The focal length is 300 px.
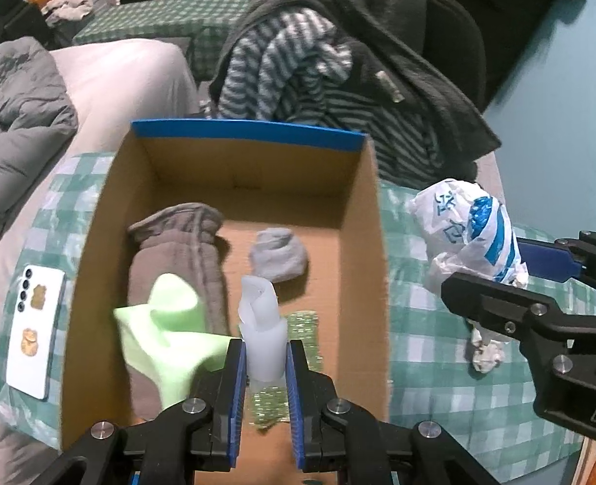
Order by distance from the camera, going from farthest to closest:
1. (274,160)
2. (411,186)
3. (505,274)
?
(411,186)
(274,160)
(505,274)

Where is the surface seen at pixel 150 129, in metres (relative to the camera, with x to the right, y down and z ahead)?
(-0.136, -0.111, 0.246)

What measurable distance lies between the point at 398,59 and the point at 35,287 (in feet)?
1.989

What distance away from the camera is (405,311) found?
316mm

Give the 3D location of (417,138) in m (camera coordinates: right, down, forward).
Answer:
(0.226, -0.198, 0.512)

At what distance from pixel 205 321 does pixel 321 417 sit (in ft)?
0.621

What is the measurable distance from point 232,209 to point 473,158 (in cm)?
45.9

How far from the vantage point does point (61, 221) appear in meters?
0.296

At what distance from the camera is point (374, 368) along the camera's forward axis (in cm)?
19.7

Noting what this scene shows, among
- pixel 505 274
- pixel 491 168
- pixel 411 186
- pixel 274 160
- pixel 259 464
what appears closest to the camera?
pixel 505 274

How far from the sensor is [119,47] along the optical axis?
0.836 m

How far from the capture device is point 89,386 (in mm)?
176

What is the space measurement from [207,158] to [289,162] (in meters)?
0.083

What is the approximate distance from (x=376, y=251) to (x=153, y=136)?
0.750 feet

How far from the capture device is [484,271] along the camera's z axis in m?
0.109

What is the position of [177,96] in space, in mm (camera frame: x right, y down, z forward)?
(-429, -554, 959)

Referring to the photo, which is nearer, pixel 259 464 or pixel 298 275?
pixel 259 464

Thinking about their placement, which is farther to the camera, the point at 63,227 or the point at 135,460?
the point at 63,227

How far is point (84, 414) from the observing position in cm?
16.3

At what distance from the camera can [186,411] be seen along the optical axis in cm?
6.9

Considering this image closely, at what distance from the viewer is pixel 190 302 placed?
230 mm

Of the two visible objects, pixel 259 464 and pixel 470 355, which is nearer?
pixel 259 464

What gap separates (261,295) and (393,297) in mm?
240
